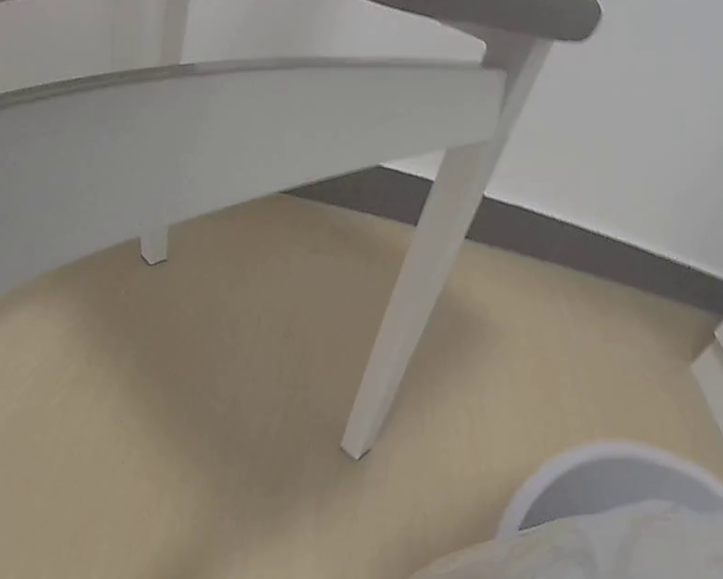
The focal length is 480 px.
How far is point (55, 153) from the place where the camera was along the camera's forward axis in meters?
0.09

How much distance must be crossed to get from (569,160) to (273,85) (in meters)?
0.73

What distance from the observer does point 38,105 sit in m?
0.08

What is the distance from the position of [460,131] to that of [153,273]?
0.50 metres

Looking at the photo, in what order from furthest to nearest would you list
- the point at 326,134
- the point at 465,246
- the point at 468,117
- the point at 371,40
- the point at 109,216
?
the point at 465,246, the point at 371,40, the point at 468,117, the point at 326,134, the point at 109,216

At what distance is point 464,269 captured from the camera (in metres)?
0.79

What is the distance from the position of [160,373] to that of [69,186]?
44.6 cm

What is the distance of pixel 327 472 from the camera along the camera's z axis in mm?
455

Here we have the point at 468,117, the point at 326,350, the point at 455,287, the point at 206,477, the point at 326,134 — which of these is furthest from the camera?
the point at 455,287

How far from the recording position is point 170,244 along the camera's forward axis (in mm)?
661

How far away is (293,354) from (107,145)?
18.79 inches

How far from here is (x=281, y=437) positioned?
0.47 metres

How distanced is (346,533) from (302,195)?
22.30 inches

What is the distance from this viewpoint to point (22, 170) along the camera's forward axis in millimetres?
85

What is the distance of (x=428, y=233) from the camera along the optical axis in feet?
1.02

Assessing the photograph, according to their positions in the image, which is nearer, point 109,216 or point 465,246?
point 109,216

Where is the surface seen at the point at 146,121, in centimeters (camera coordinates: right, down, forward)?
(-4.7, -3.6, 9.9)

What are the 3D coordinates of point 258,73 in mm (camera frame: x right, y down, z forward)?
(-28, -56, 122)

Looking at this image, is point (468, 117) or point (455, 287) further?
point (455, 287)

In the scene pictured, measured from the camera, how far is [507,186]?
782mm

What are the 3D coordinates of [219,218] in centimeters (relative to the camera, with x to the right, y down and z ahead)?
(-21.6, -10.8, 72.9)

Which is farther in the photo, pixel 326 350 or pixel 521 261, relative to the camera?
pixel 521 261

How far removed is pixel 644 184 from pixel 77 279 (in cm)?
88.3
